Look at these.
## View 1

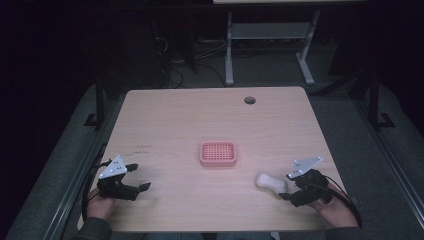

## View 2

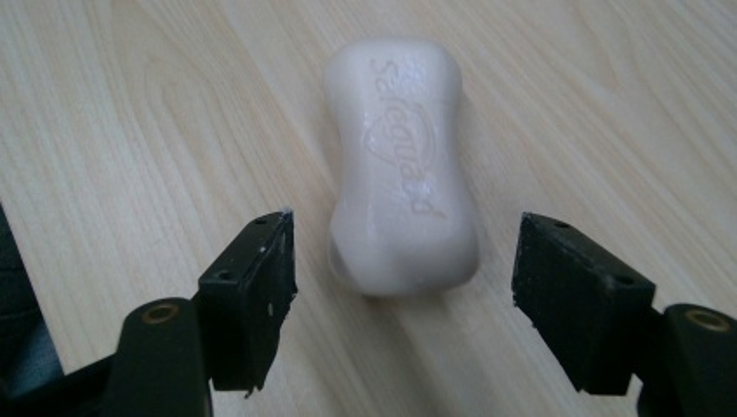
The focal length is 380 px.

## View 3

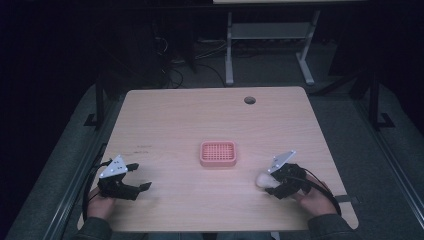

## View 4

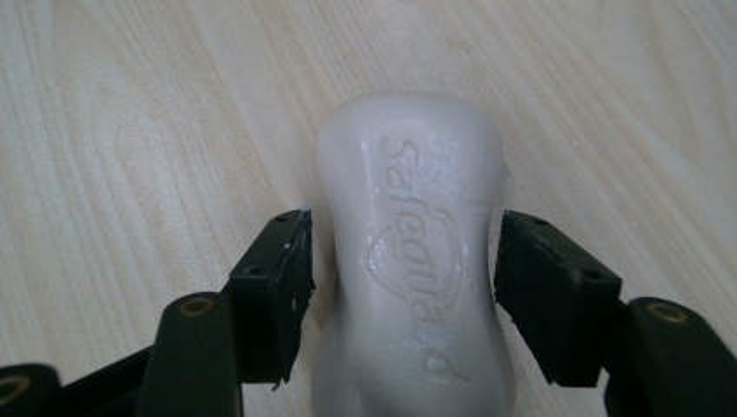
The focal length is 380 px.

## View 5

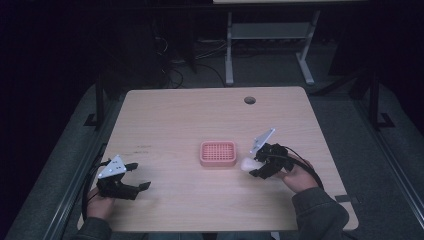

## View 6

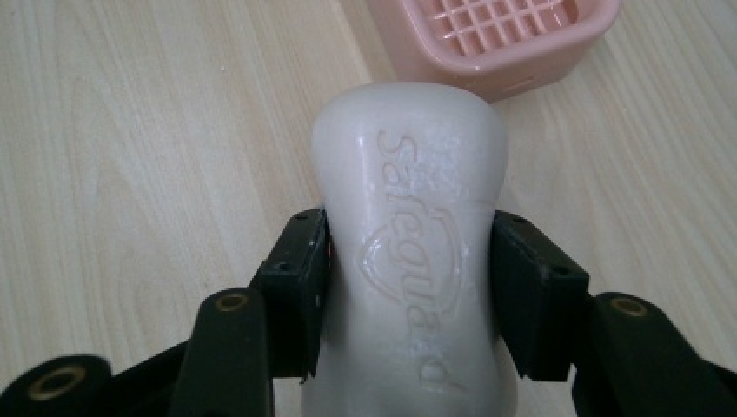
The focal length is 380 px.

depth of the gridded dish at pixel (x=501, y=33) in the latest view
0.149 m
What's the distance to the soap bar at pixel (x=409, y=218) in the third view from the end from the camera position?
0.091 m
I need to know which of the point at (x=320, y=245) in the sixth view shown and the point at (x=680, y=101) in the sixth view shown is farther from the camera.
The point at (x=680, y=101) in the sixth view shown
